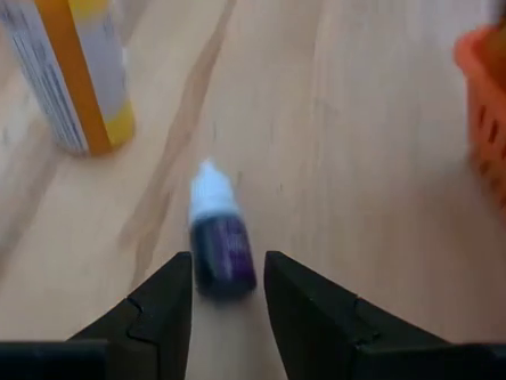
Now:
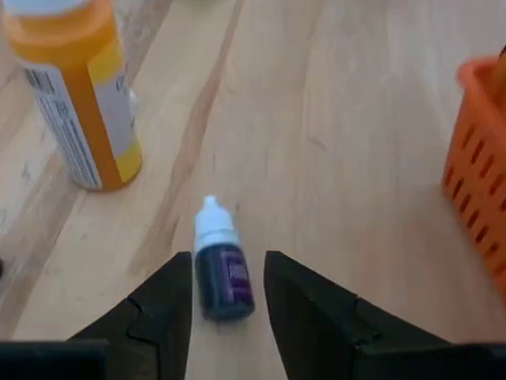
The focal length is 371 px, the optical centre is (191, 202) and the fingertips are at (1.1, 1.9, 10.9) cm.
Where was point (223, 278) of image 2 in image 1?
[222, 251]
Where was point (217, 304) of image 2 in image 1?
[215, 278]
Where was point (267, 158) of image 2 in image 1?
[273, 124]
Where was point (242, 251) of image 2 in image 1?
[243, 222]
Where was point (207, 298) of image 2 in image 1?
[205, 272]
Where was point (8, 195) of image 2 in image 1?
out of view
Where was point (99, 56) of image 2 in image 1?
out of view
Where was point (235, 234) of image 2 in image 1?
[235, 203]
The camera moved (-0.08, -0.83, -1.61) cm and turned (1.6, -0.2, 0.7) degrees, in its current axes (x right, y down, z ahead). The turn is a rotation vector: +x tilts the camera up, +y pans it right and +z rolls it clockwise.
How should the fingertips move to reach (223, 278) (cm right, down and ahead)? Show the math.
Same point in image 1: (222, 251)
Lens distortion: small
Corrected for the turn = (222, 251) rotated by (-1.6, 0.2, -0.7) degrees = (224, 261)
Shift in y = 261 - 278 = -17 px
Pixels from centre = 261 - 202 = 59 px
Depth = (focal length * move down - pixels from centre * move ahead) / shift = (371 * (-0.83) - 59 * (-1.61)) / (-17) = (-307.93 - (-94.99)) / (-17) = -212.94 / (-17) = 12.5 cm
Right of the camera = (x - centre x) * depth / focal length = (223 - 191) * 12.5 / 371 = 1.1 cm
Down from the camera = (y - centre y) * depth / focal length = (278 - 202) * 12.5 / 371 = 2.6 cm
Offset = (right, down, depth) - fingertips = (1.1, 2.6, 12.5) - (1.1, 1.9, 10.9) = (0.0, 0.7, 1.6) cm
Would closing now pinch that exact spot? maybe
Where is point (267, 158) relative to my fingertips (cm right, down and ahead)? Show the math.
Same point in image 1: (273, 124)
Lens distortion: small
Corrected for the turn = (273, 124) rotated by (-1.6, 0.2, -0.7) degrees = (273, 134)
Shift in y = 134 - 158 = -24 px
Pixels from centre = 134 - 202 = -68 px
Depth = (focal length * move down - pixels from centre * move ahead) / shift = (371 * (-0.83) - (-68) * (-1.61)) / (-24) = (-307.93 - 109.48) / (-24) = -417.41 / (-24) = 17.4 cm
Right of the camera = (x - centre x) * depth / focal length = (267 - 191) * 17.4 / 371 = 3.6 cm
Down from the camera = (y - centre y) * depth / focal length = (158 - 202) * 17.4 / 371 = -2.1 cm
Offset = (right, down, depth) - fingertips = (3.6, -2.1, 17.4) - (1.1, 1.9, 10.9) = (2.5, -4.0, 6.5) cm
Would closing now pinch that exact spot? no
